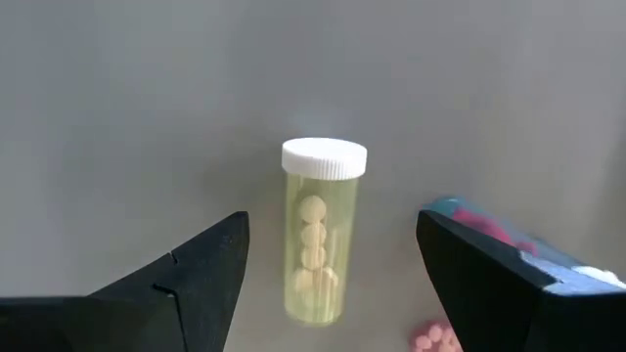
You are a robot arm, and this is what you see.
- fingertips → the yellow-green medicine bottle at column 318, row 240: 9 millimetres.
